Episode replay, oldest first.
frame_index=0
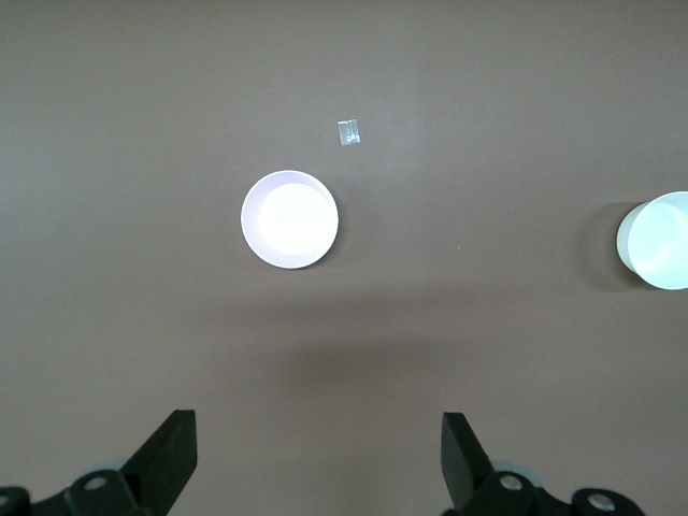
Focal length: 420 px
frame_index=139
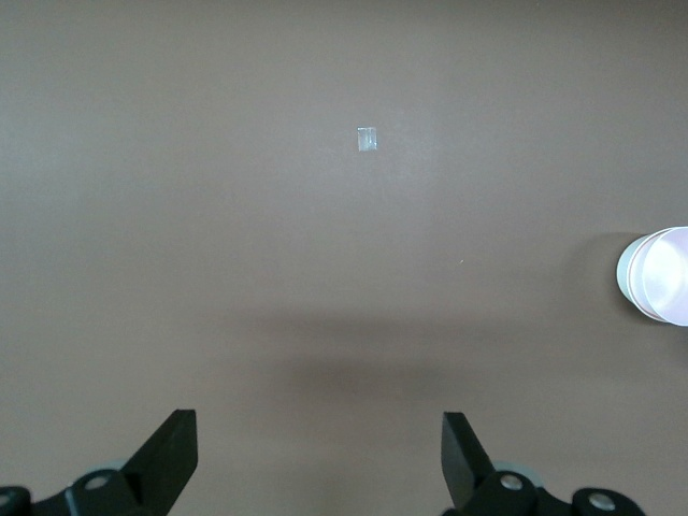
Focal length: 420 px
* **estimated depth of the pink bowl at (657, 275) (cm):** 50.7
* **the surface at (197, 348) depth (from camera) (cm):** 59.8
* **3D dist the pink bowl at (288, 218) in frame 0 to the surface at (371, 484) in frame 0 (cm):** 39.5
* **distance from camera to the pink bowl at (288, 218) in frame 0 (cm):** 54.8
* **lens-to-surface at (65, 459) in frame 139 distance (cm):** 63.0
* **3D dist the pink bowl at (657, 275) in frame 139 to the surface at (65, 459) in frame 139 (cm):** 86.8
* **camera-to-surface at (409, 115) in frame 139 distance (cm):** 54.7
